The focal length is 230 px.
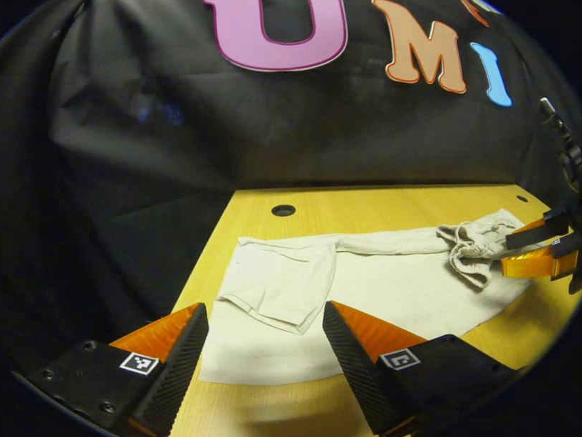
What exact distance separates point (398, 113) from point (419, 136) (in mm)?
101

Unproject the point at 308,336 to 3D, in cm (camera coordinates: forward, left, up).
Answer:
(23.8, -2.5, -15.9)

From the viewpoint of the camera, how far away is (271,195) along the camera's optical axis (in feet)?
1.953

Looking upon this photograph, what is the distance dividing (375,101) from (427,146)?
0.703 ft

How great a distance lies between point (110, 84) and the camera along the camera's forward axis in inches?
11.63

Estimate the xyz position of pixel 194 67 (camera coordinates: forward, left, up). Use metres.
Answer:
(0.335, 0.185, 0.350)

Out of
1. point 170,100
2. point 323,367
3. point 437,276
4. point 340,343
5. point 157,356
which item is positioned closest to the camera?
point 157,356

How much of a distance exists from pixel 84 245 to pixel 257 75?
652mm

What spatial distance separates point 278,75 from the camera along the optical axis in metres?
0.380

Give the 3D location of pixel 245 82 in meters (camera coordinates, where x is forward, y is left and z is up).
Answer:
(0.380, 0.084, 0.314)

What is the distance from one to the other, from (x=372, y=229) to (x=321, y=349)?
0.288m

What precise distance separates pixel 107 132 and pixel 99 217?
0.287 m

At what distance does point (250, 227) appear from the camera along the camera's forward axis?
47.5 centimetres

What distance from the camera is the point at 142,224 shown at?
526 millimetres

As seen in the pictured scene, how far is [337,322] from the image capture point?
119 mm

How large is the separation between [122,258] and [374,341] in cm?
71.4

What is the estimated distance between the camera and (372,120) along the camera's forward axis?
0.470 metres

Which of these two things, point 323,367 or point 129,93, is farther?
point 129,93

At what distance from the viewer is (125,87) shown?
0.316 m

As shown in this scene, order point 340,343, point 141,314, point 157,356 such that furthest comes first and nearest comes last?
point 141,314 → point 340,343 → point 157,356

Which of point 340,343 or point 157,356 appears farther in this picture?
point 340,343

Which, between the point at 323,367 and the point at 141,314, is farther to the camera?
the point at 141,314

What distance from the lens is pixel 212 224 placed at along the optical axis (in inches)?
23.22
